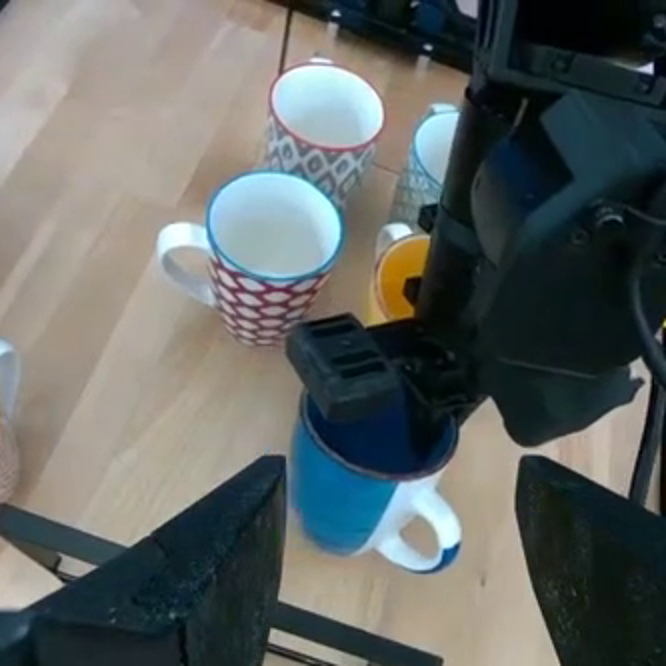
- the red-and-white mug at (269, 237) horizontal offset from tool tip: Left 5.8 cm.
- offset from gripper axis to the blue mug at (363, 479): Right 0.1 cm; down 11.0 cm.
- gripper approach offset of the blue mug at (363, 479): 19.4 cm.
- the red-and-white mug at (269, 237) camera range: 42.7 cm.
